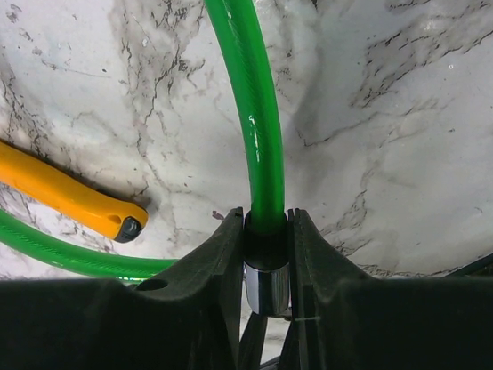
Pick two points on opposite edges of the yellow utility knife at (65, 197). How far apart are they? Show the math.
Physical size: about 2.2 cm
Edges: (59, 211), (74, 179)
Size in the image = sqrt((74 - 59)^2 + (211 - 179)^2) = 35 px
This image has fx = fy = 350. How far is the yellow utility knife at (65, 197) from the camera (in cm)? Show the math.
Depth = focal length * physical size / size in the image = 350 * 2.2 / 35 = 22.0 cm
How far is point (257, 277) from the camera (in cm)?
14.2
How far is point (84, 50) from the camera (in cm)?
15.9
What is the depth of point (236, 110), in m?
0.163
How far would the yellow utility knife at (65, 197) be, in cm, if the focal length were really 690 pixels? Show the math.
Depth = focal length * physical size / size in the image = 690 * 2.2 / 35 = 43.4 cm
